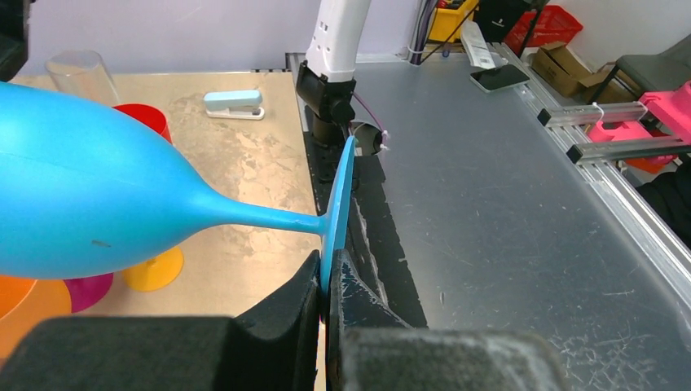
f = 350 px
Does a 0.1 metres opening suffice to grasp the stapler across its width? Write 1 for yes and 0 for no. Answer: 1
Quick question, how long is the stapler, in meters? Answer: about 0.098 metres
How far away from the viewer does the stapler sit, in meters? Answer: about 0.639 metres
